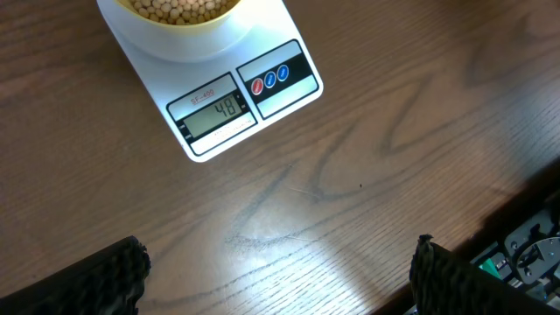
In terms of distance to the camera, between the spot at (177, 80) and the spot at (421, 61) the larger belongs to the spot at (421, 61).
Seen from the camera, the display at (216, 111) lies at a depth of 0.27 m.
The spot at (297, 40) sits 0.28 m from the camera.
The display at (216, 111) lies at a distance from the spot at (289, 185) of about 0.11 m.
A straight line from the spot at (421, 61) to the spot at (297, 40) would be 0.16 m long.
